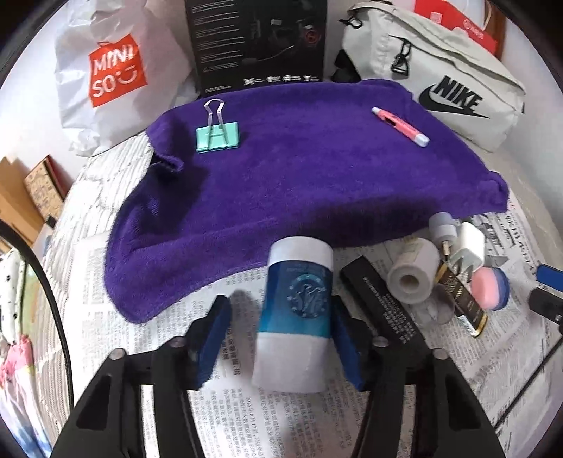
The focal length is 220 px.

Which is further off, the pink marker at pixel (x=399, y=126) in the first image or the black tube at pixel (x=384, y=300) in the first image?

the pink marker

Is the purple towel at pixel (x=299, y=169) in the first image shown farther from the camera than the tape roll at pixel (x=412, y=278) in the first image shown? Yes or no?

yes

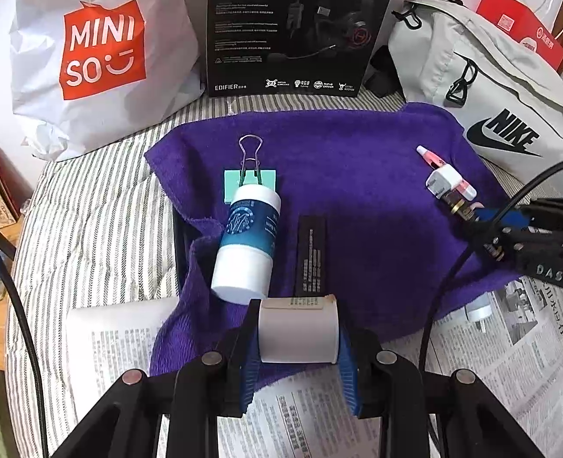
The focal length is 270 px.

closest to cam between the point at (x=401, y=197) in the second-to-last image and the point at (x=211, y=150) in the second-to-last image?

the point at (x=401, y=197) in the second-to-last image

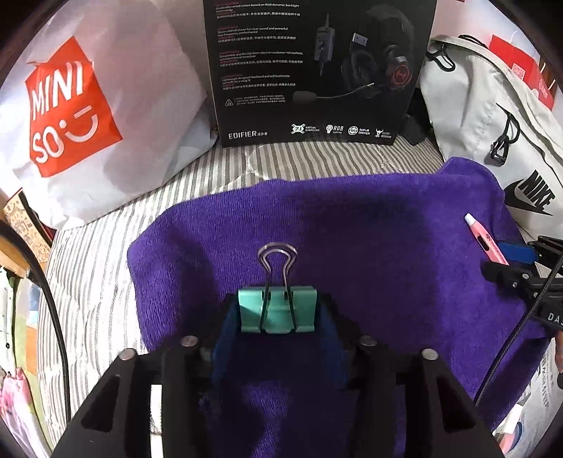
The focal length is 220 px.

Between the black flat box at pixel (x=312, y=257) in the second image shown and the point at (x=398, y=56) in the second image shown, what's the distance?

341 mm

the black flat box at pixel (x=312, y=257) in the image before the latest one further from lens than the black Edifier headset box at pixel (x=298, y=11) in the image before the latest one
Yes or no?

no

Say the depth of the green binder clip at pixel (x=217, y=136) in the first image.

189 mm

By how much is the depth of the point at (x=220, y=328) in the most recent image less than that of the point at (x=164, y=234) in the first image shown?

53 mm

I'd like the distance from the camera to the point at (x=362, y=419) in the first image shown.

85 mm

